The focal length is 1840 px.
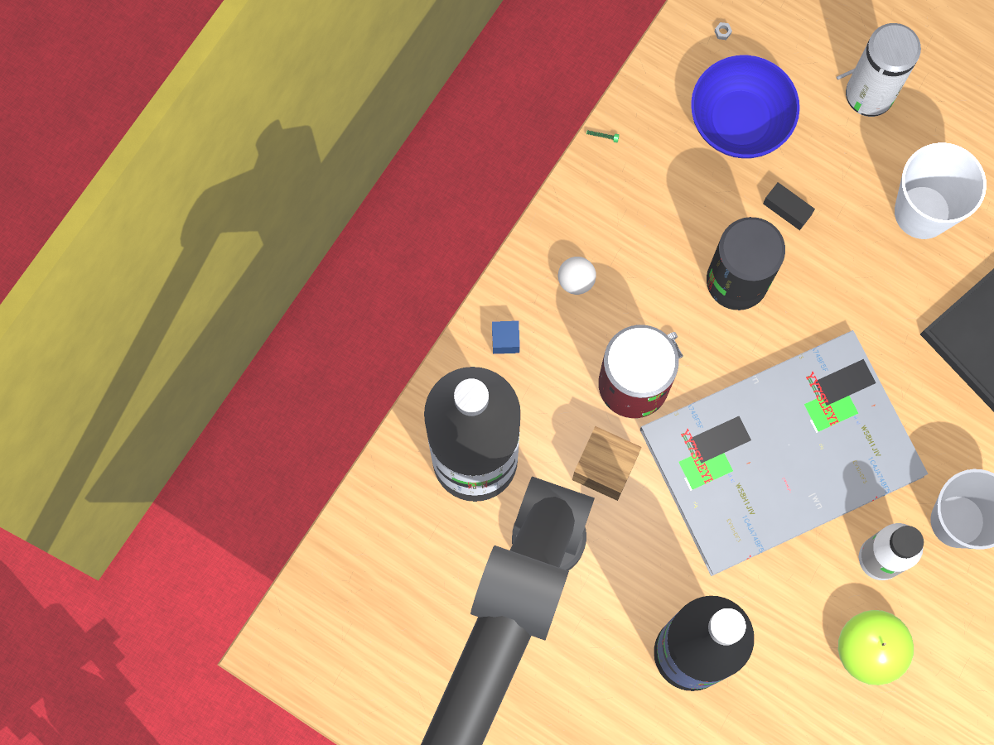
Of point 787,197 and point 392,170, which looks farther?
point 392,170

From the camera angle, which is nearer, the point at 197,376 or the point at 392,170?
the point at 197,376

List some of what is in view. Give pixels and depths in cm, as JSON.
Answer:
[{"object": "can", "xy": [883, 69], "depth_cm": 186.3}, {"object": "bowl", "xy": [745, 106], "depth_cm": 198.7}]

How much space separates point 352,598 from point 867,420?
55.8cm

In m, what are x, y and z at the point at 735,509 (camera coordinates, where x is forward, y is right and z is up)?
(1.873, 0.243, -0.139)

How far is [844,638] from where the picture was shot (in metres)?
1.82

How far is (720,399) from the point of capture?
1.90 metres

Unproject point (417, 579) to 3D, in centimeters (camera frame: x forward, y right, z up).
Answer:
(187.6, -8.0, -21.0)

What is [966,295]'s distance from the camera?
192.5 cm

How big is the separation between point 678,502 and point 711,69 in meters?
0.47

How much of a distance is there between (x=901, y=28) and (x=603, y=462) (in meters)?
0.53

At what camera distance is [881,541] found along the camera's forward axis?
70.41 inches

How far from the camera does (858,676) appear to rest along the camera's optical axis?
181.2cm

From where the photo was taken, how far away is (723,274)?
1.85 m

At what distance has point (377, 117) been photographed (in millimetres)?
2472

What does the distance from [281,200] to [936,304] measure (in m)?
0.82

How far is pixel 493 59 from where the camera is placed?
8.882 ft
